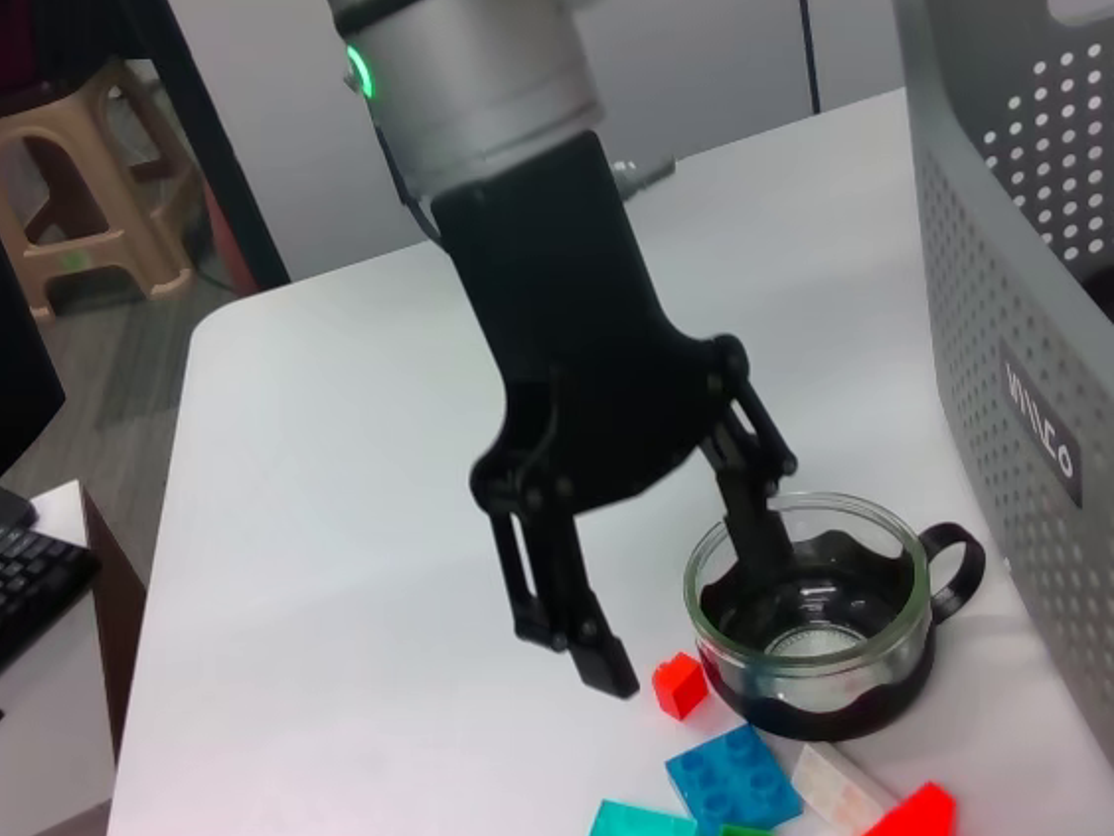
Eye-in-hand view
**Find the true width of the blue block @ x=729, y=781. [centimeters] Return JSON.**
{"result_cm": 3.0}

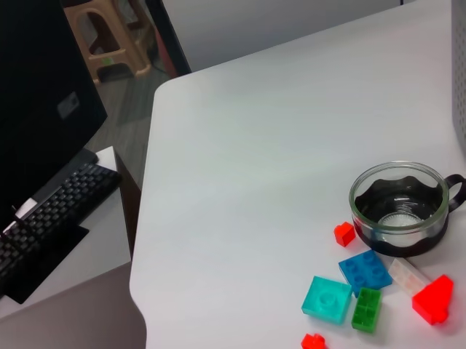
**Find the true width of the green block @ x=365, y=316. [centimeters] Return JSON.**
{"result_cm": 1.6}

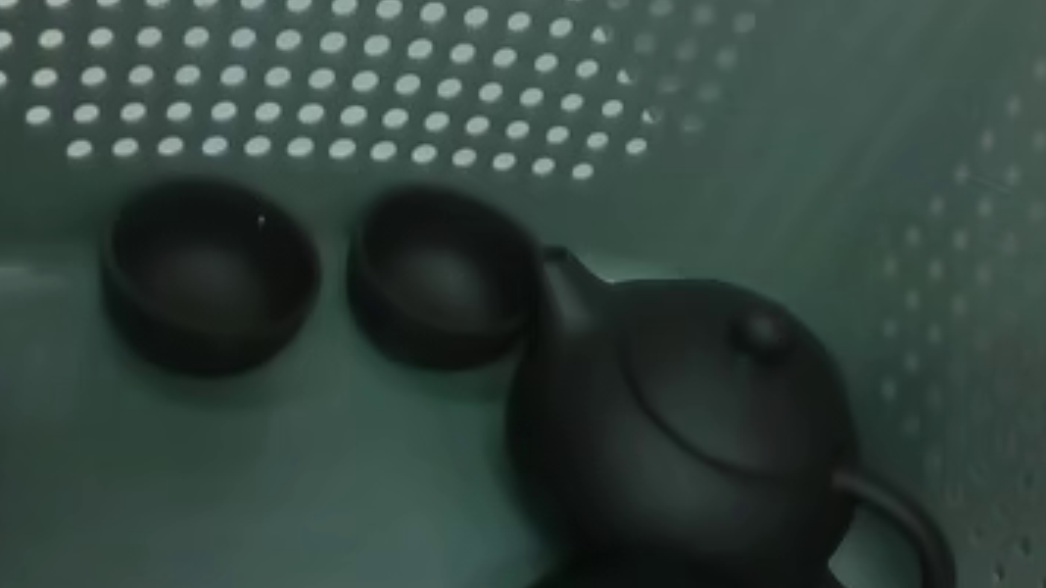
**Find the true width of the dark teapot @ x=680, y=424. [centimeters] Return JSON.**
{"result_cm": 6.2}

